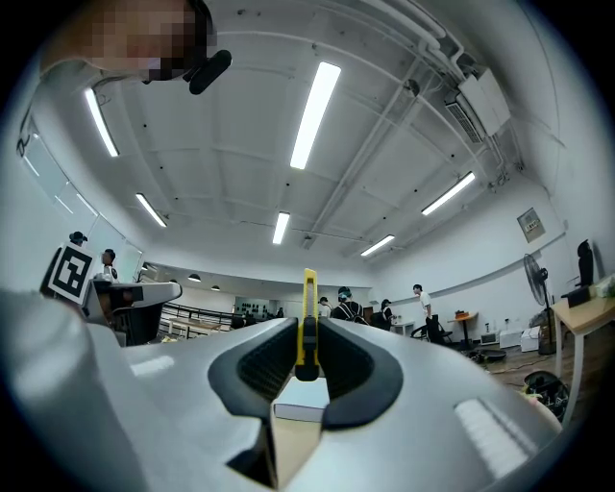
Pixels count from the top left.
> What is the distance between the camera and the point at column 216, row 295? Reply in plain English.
The point at column 216, row 295 sits 660.9 cm from the camera.
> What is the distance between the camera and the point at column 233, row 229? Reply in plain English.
The point at column 233, row 229 sits 460.4 cm from the camera.
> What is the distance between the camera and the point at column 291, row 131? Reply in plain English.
The point at column 291, row 131 sits 206.3 cm from the camera.
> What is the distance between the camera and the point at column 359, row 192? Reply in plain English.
The point at column 359, row 192 sits 308.2 cm from the camera.
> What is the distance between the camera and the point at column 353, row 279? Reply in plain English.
The point at column 353, row 279 sits 555.4 cm from the camera.
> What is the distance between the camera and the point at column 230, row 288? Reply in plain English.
The point at column 230, row 288 sits 689.4 cm from the camera.
